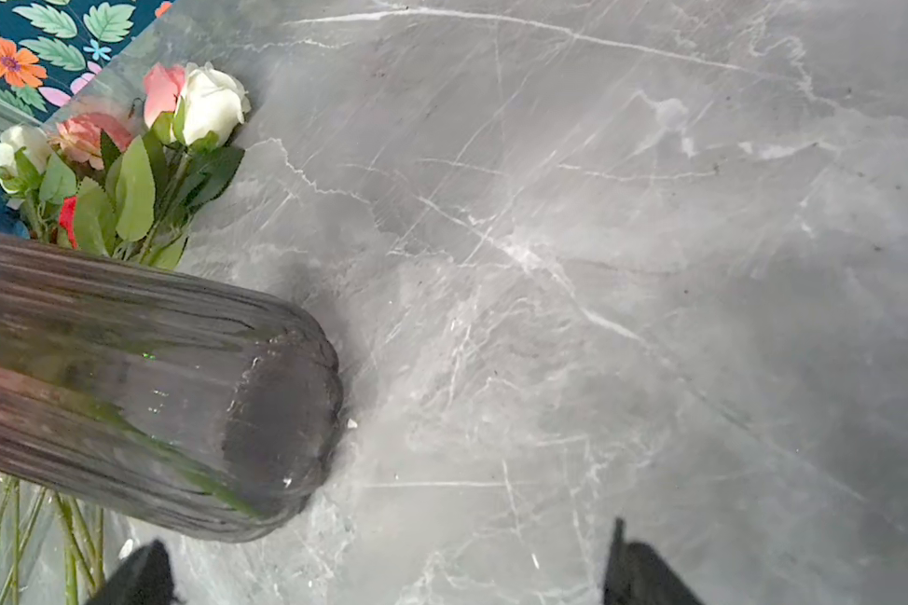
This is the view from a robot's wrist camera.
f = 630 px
Q: Seen from the wrist camera, if the arm fetches the white rosebud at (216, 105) and brings it back to the gripper's starting point, is the trip back a move to the left?
A: No.
Q: Printing this photo line by line beginning at the top, would the white rosebud start printing later than the vase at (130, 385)?
A: No.
Q: If a background remover erased everything farther away than the nearer of the white rosebud and the vase, would the white rosebud be erased?
A: Yes.
Q: To centre the white rosebud in view, should the wrist camera pan left or right?
A: Left.
Q: Say someone nudges the vase straight away from the middle of the picture. Would it slide left or right?
A: Left.
Q: In a 1x2 grid whose cells are indexed by decreasing x, which cell contains the vase, column 0 or column 1?
A: Column 1.
